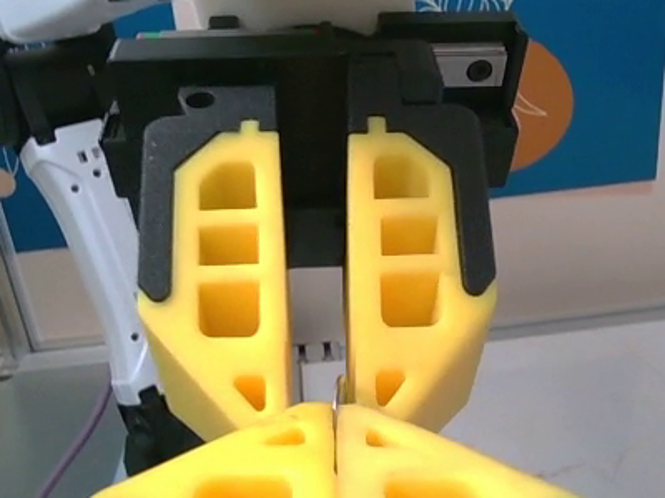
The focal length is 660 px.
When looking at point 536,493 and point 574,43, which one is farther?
point 574,43

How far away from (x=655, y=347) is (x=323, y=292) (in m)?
0.37

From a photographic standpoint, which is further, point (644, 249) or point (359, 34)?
point (644, 249)

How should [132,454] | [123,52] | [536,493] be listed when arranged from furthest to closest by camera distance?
[132,454]
[123,52]
[536,493]

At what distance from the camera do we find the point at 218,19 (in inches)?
6.32

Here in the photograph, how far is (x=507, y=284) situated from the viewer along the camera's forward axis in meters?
0.83

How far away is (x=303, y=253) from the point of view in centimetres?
17.4

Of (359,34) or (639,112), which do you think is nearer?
(359,34)

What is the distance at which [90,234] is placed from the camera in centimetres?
44.5

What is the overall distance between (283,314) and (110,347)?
1.256 feet

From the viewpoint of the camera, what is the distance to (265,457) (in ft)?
0.25

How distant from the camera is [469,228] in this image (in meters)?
0.12

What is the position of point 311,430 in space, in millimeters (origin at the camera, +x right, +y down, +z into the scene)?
(-3, 23, 84)

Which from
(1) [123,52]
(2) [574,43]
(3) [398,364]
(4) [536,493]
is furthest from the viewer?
(2) [574,43]

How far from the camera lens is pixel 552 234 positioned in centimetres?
80.6

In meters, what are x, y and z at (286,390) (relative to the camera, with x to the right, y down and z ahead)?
(-0.007, 0.023, 0.107)

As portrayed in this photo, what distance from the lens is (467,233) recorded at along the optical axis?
119 mm

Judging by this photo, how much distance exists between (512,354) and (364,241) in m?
0.64

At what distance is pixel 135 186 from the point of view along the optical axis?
16.0 cm

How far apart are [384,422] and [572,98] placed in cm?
72.3

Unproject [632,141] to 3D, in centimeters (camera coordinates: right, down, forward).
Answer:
(35.3, -12.6, 76.0)

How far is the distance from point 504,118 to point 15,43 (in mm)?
364
